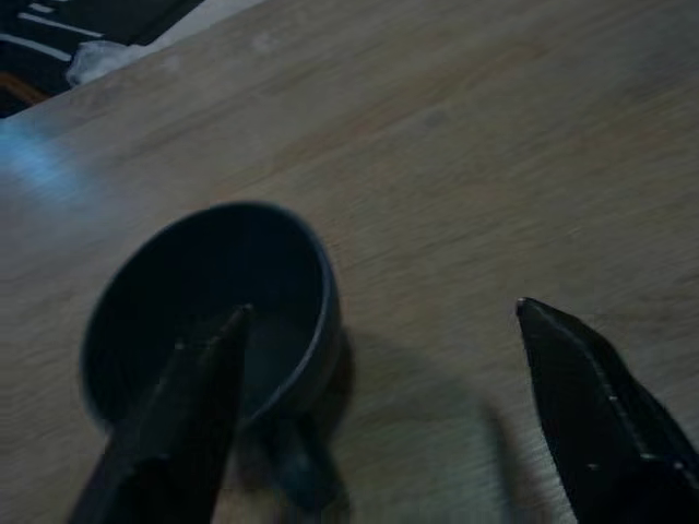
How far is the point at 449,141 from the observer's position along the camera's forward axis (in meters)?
0.23

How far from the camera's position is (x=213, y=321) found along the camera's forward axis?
90mm

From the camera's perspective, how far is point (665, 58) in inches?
8.77

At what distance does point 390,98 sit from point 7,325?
26.1 cm

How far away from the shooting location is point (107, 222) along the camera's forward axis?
28.1 cm

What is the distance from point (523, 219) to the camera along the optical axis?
19.7cm

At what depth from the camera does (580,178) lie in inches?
7.85

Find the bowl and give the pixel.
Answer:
(206, 312)

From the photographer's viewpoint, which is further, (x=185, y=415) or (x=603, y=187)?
(x=603, y=187)

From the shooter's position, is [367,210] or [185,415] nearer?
[185,415]

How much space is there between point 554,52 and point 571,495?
0.24 meters

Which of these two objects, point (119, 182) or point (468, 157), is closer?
point (468, 157)

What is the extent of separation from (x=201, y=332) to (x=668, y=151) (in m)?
0.21

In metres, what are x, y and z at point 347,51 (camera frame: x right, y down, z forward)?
(-0.005, -0.141, 0.300)

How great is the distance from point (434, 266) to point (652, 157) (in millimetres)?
107

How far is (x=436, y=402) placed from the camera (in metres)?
0.17

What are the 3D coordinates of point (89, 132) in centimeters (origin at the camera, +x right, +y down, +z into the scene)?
(-20.7, -9.9, 34.2)

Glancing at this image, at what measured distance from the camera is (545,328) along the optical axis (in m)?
0.09
